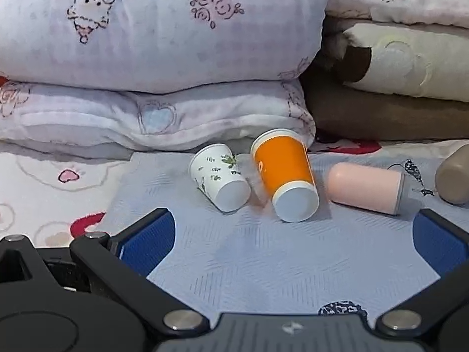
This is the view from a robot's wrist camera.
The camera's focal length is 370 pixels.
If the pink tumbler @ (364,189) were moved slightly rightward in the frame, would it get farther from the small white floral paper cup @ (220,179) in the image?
yes
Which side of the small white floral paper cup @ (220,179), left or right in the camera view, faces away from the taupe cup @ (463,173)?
left
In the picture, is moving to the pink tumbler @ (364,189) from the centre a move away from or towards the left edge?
away from
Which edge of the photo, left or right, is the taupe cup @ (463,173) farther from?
left
